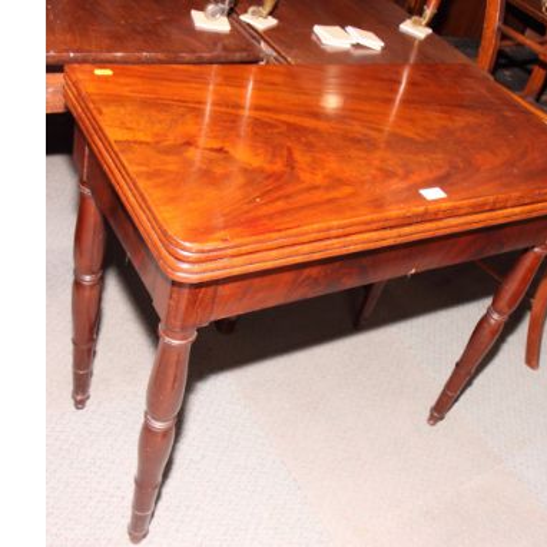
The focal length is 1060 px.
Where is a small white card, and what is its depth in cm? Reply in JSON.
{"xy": [332, 36], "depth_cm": 247.2}
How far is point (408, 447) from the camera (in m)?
2.56
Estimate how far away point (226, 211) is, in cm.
169.2
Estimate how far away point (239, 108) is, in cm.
194.5
